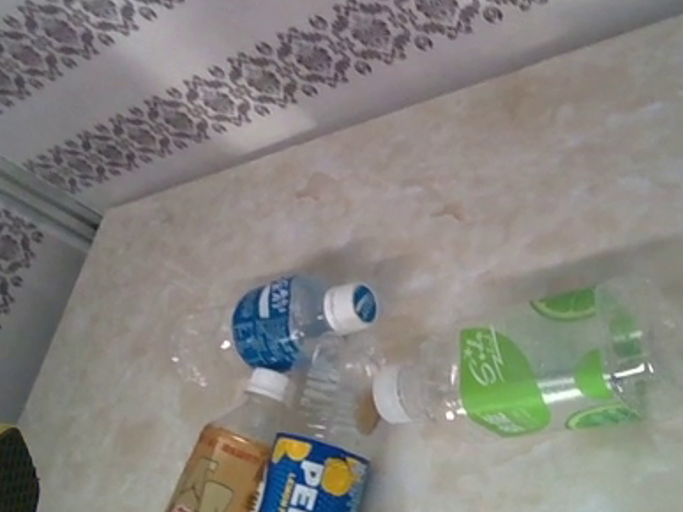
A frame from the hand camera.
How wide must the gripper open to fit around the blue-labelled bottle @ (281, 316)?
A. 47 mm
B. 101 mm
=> A.
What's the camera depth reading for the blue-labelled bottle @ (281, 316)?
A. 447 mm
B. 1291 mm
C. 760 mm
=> A.
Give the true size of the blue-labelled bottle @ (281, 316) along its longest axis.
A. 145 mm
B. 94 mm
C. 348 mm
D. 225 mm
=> B.
